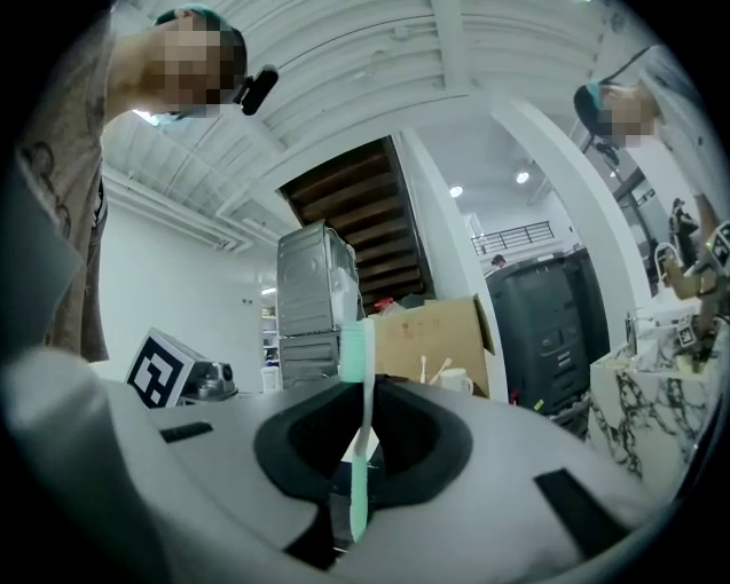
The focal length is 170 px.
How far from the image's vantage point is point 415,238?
1.991m

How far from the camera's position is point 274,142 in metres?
1.129

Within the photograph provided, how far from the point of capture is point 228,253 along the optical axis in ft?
7.191

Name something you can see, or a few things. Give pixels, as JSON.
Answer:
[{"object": "mint-green toothbrush", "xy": [359, 497]}]

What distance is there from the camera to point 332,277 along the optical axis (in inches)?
45.76

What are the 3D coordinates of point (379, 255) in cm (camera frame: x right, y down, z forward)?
(19.1, -46.3, 218.1)

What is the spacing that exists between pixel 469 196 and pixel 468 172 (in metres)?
0.884

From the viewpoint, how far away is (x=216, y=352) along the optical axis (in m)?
1.731

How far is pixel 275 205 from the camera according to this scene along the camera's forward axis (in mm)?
1709

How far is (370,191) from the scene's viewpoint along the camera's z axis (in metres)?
1.653

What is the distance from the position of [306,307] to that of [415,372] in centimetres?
80.2

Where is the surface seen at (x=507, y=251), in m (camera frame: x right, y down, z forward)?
(4.390, -1.248, 4.388)

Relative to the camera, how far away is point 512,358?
30.77 inches

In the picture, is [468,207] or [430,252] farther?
[468,207]

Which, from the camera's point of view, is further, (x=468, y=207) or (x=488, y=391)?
(x=468, y=207)

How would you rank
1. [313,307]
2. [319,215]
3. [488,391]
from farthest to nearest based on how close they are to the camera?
1. [319,215]
2. [313,307]
3. [488,391]

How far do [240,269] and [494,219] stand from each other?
279.26 inches

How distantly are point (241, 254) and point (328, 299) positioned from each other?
7.473ft
